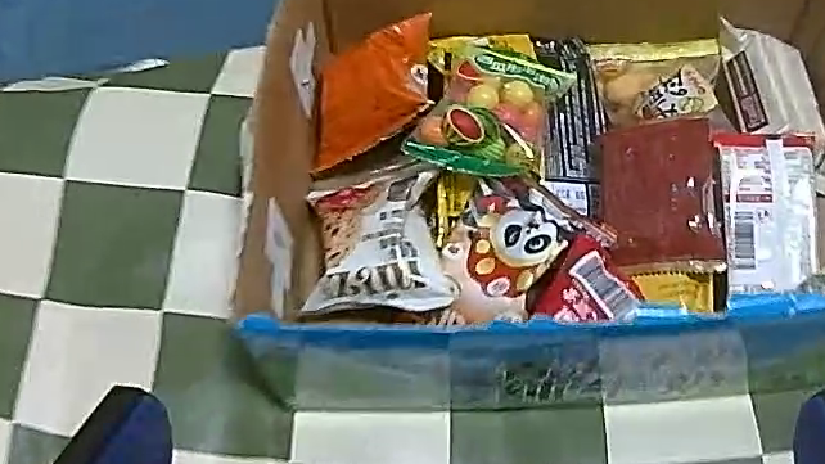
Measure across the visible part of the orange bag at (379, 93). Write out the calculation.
Real span ~ 6.4 cm
Opposite edges: (316, 92), (427, 95)
Apparent span = sqrt((427 - 316)**2 + (95 - 92)**2) = 111 px
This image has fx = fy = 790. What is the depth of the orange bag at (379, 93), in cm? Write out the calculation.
Distance = focal length * real span / apparent span = 790 * 6.4 / 111 = 45.5 cm
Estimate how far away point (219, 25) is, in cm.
102.6
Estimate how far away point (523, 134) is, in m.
0.410
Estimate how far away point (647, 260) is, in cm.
38.5
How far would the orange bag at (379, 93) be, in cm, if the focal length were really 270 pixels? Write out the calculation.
Distance = focal length * real span / apparent span = 270 * 6.4 / 111 = 15.6 cm
